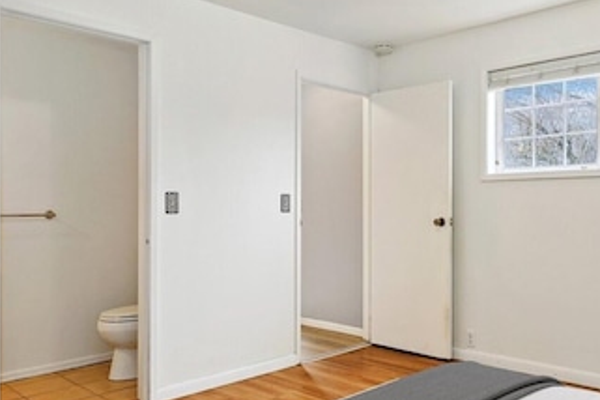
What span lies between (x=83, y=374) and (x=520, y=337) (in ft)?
9.82

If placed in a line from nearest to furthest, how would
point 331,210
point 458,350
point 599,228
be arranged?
point 599,228
point 458,350
point 331,210

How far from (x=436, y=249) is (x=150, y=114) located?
7.06 feet

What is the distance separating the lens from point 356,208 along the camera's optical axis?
516 cm

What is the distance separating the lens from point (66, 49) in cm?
428

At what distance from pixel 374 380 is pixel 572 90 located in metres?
2.32

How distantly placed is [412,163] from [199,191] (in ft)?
5.32

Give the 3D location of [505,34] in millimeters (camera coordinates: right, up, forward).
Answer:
(1438, 1152, 3821)

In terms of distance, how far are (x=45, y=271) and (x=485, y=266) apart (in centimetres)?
306

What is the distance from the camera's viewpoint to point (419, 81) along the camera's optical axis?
174 inches

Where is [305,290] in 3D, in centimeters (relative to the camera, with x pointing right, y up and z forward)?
(8, -89, 567)

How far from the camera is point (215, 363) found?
147 inches

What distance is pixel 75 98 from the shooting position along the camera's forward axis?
4.35 metres

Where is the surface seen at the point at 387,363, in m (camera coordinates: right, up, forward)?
(0.66, -1.20, 4.15)

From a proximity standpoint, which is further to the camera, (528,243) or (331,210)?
(331,210)

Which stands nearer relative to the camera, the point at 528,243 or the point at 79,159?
the point at 528,243

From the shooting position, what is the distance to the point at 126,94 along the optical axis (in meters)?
4.59

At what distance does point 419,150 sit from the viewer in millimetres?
4252

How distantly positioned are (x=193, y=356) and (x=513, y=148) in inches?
100

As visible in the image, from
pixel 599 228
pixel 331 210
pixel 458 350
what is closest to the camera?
pixel 599 228

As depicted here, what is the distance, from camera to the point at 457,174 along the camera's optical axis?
412cm

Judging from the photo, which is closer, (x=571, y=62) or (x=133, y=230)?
(x=571, y=62)

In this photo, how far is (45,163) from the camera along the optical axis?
4238 millimetres
